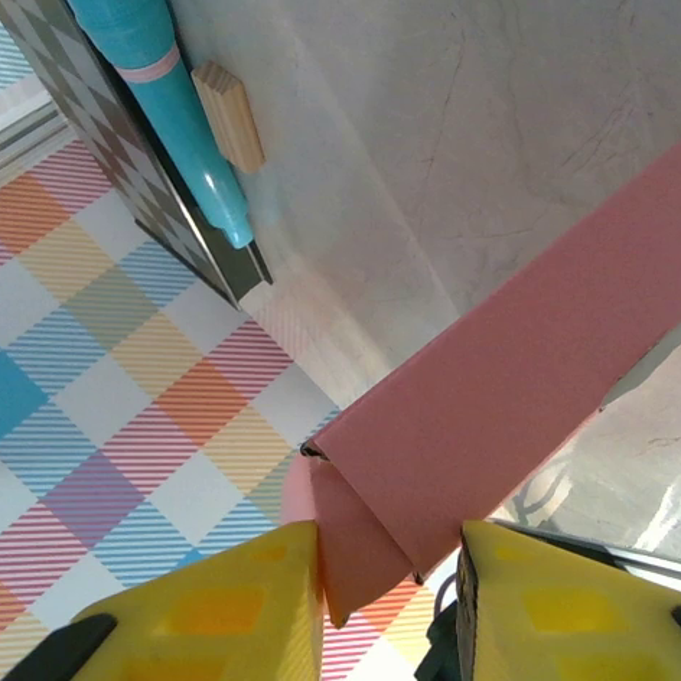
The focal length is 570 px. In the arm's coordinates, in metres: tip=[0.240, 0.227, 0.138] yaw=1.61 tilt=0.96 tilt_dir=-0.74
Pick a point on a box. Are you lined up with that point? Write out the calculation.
Box: at (576, 321)
Going straight down, the gripper lands at: (406, 533)
Offset right in the image ≈ -0.003 m
Offset up in the image ≈ 0.005 m
Image right, in the arm's axes = (cos(yaw), sin(yaw)) = (cos(1.61), sin(1.61)) = (-0.039, 0.999)
Image up, in the arm's axes = (-sin(yaw), cos(yaw)) = (-0.999, -0.039)
Move = offset right · image right + offset up · image up = -0.003 · (-0.039, 0.999) + 0.005 · (-0.999, -0.039) = (-0.005, -0.003) m
Goal = tip + move = (0.240, 0.227) + (-0.005, -0.003) = (0.235, 0.224) m
Length of the move = √((-0.005)² + (-0.003)²) = 0.006 m
Lined up (within 0.02 m)? 0.006 < 0.02, so yes
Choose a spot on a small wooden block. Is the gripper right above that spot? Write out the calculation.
Small wooden block: at (233, 117)
Going straight down, the gripper lands at: (406, 533)
Offset right in the image ≈ -0.234 m
Offset up in the image ≈ -0.120 m (as if seen from straight overhead; perspective puts the point's pixel above the landing spot)
Image right, in the arm's axes = (cos(yaw), sin(yaw)) = (cos(1.61), sin(1.61)) = (-0.039, 0.999)
Image up, in the arm's axes = (-sin(yaw), cos(yaw)) = (-0.999, -0.039)
Move = offset right · image right + offset up · image up = -0.234 · (-0.039, 0.999) + (-0.120) · (-0.999, -0.039) = (0.129, -0.229) m
Goal = tip + move = (0.240, 0.227) + (0.129, -0.229) = (0.369, -0.002) m
Length of the move = √(0.129² + (-0.229)²) = 0.263 m
Lined up (within 0.02 m)? 0.263 ≥ 0.02, so no
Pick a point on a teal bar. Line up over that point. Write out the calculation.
Teal bar: at (165, 90)
Going straight down, the gripper lands at: (406, 533)
Offset right in the image ≈ -0.274 m
Offset up in the image ≈ -0.113 m (as if seen from straight overhead; perspective puts the point's pixel above the landing spot)
Image right, in the arm's axes = (cos(yaw), sin(yaw)) = (cos(1.61), sin(1.61)) = (-0.039, 0.999)
Image up, in the arm's axes = (-sin(yaw), cos(yaw)) = (-0.999, -0.039)
Move = offset right · image right + offset up · image up = -0.274 · (-0.039, 0.999) + (-0.113) · (-0.999, -0.039) = (0.124, -0.269) m
Goal = tip + move = (0.240, 0.227) + (0.124, -0.269) = (0.364, -0.042) m
Length of the move = √(0.124² + (-0.269)²) = 0.296 m
Already lined up (within 0.02 m)? 0.296 ≥ 0.02, so no
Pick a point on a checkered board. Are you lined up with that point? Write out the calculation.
Checkered board: at (45, 25)
Going straight down, the gripper lands at: (406, 533)
Offset right in the image ≈ -0.375 m
Offset up in the image ≈ -0.110 m (as if seen from straight overhead; perspective puts the point's pixel above the landing spot)
Image right, in the arm's axes = (cos(yaw), sin(yaw)) = (cos(1.61), sin(1.61)) = (-0.039, 0.999)
Image up, in the arm's axes = (-sin(yaw), cos(yaw)) = (-0.999, -0.039)
Move = offset right · image right + offset up · image up = -0.375 · (-0.039, 0.999) + (-0.110) · (-0.999, -0.039) = (0.125, -0.370) m
Goal = tip + move = (0.240, 0.227) + (0.125, -0.370) = (0.365, -0.143) m
Length of the move = √(0.125² + (-0.370)²) = 0.391 m
Lined up (within 0.02 m)? 0.391 ≥ 0.02, so no
